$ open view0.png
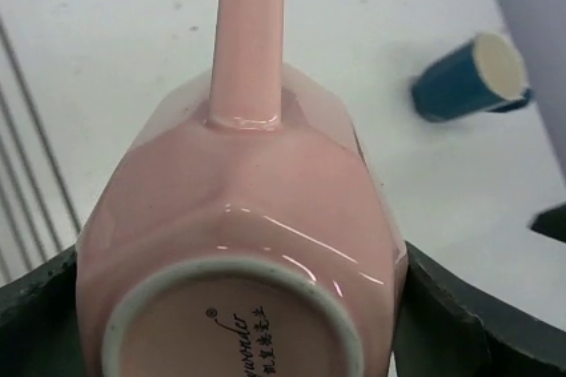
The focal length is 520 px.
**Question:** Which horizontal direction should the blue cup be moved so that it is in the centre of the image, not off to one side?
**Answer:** left

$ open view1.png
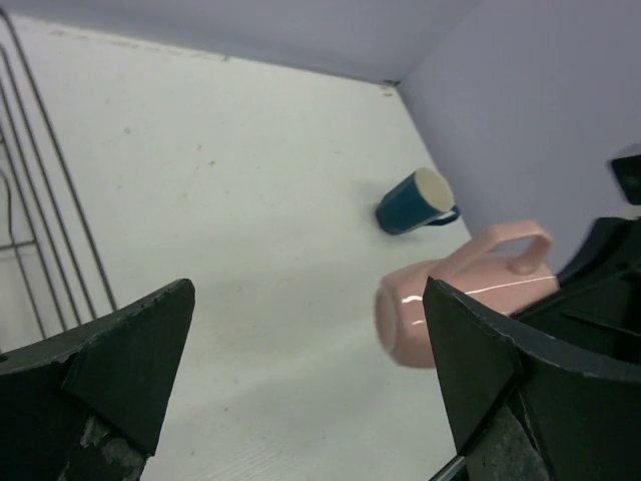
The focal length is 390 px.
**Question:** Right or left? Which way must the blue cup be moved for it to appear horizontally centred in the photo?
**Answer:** left

